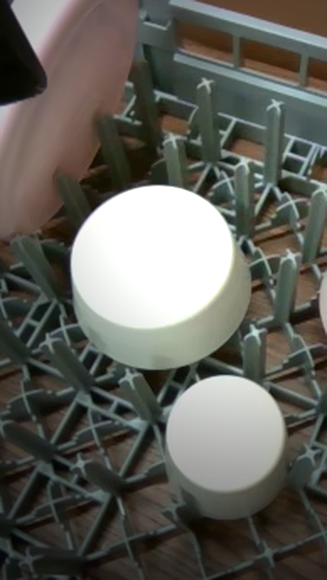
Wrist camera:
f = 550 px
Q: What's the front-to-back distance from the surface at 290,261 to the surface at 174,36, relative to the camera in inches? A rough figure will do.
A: 4
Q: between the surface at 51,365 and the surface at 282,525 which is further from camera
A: surface at 51,365
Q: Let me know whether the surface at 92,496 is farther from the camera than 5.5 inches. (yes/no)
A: yes
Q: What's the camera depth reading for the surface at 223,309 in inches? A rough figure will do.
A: 13
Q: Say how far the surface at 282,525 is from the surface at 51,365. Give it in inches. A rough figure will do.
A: 8
